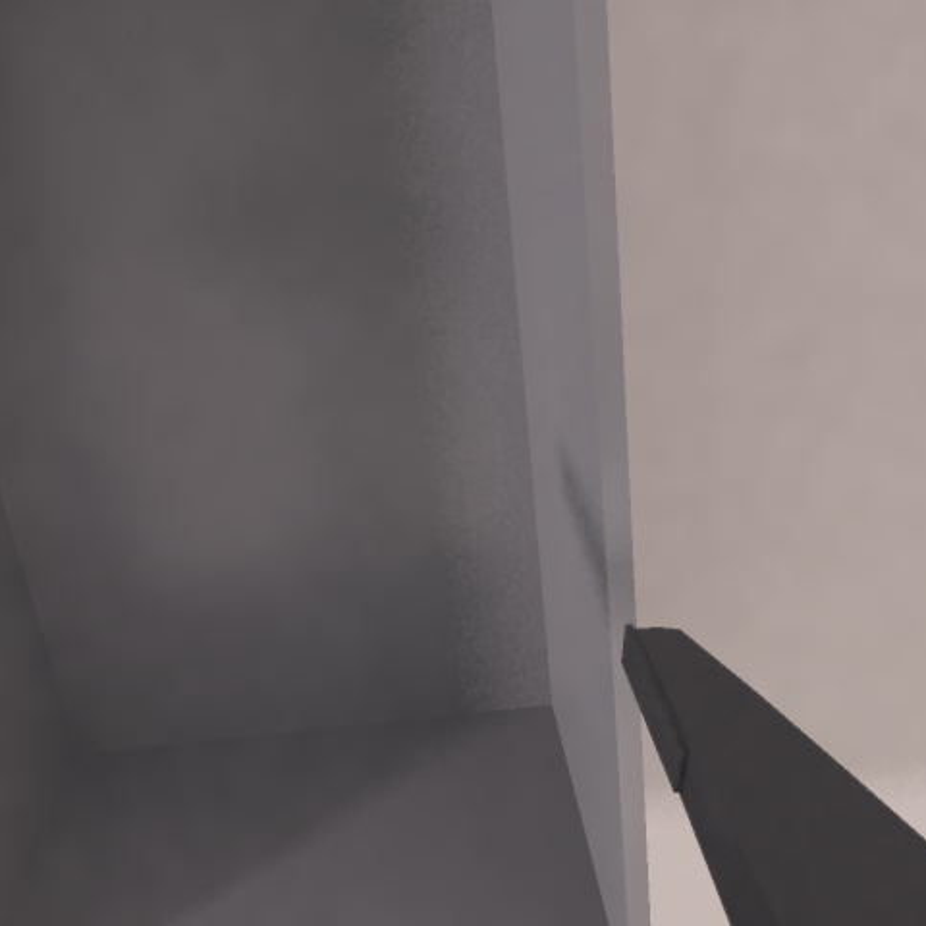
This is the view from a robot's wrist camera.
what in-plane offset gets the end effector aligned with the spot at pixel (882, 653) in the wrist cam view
Right by 13.1 centimetres, down by 7.1 centimetres.
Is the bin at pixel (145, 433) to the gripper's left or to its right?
Left.
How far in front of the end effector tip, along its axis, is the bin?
10.7 centimetres.
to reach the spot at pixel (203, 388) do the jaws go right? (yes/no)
No.
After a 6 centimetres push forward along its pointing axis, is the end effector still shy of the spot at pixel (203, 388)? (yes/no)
Yes.
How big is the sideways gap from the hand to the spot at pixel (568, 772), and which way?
Right by 5.4 centimetres.
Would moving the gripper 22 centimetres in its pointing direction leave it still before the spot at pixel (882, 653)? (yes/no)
No.
